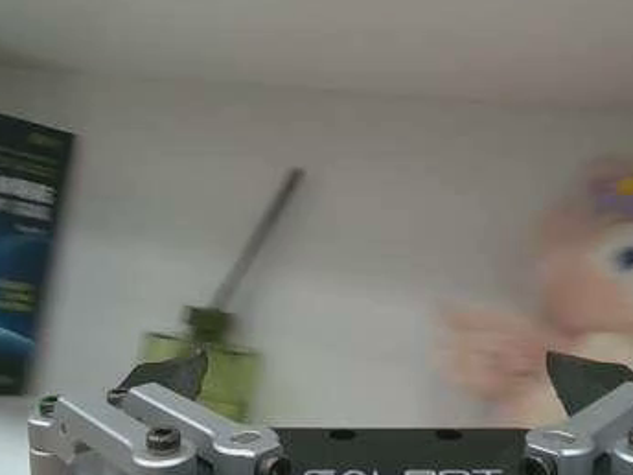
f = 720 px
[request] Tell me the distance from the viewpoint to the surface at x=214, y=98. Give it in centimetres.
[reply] 8.1
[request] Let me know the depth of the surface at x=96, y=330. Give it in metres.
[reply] 0.085
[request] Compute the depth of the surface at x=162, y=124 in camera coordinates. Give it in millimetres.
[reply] 84
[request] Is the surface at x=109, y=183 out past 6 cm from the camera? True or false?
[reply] True.
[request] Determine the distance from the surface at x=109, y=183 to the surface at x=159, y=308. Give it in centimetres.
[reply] 1.7
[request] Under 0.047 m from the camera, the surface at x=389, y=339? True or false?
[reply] False.
